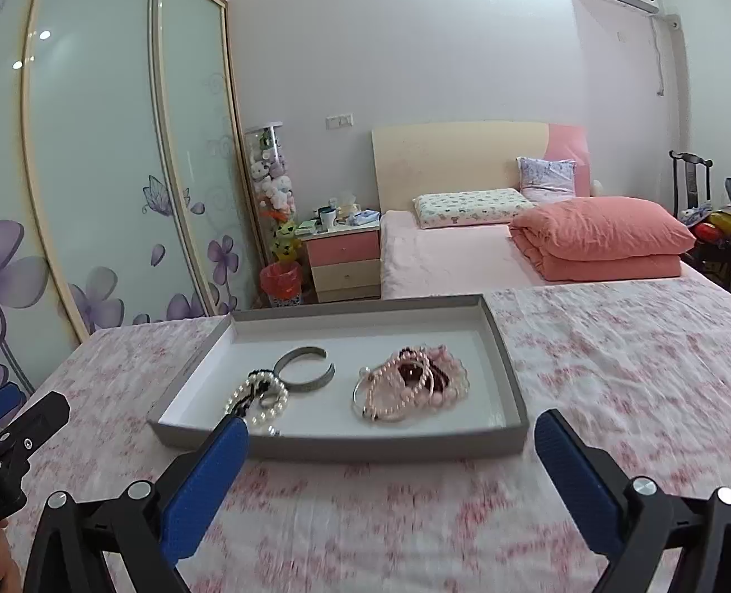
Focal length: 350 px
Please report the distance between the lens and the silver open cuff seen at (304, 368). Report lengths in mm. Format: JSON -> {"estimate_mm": 361}
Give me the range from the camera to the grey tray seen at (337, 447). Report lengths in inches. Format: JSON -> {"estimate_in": 9.0}
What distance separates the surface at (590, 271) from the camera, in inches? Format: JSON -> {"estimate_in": 41.1}
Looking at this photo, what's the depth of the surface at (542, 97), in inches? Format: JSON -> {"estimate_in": 72.9}
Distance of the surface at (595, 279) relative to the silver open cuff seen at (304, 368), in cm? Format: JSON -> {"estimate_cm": 114.1}
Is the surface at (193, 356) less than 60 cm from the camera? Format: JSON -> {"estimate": true}
